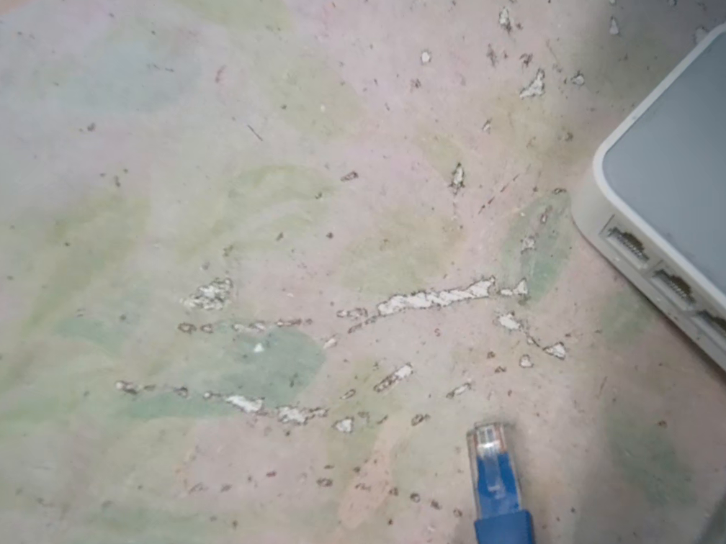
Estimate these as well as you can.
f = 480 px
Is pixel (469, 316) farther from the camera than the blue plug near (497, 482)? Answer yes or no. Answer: yes
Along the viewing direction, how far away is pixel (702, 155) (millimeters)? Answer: roughly 113 millimeters
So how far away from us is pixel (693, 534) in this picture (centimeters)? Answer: roughly 11.8 centimeters
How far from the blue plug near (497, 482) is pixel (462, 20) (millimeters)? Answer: roughly 126 millimeters
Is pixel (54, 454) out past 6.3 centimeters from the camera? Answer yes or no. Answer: yes
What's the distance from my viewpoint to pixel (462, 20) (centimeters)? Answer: roughly 15.1 centimeters
